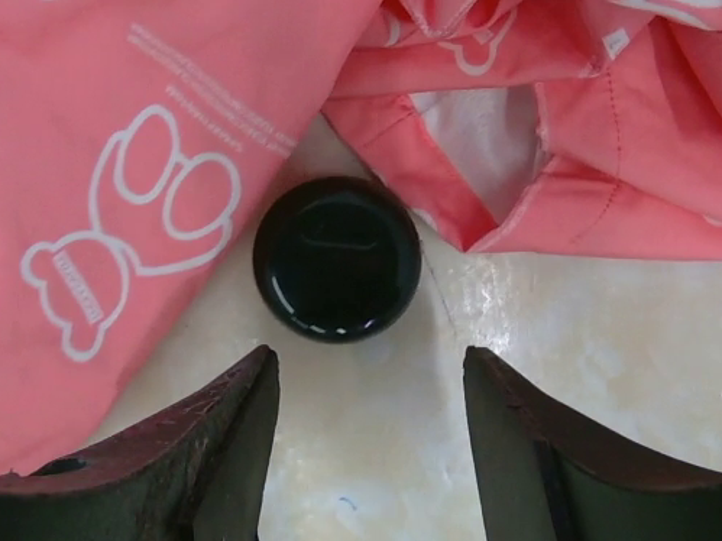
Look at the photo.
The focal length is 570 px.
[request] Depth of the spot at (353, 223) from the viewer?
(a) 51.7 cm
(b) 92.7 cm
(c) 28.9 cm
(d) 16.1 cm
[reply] d
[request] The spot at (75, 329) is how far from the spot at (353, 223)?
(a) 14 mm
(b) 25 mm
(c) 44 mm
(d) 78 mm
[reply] d
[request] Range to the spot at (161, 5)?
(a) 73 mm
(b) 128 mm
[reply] b
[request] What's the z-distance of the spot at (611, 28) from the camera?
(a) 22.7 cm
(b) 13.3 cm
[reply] b
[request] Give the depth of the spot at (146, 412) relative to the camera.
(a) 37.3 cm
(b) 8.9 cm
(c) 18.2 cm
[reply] c
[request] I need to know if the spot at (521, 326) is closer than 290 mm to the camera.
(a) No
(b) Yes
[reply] b
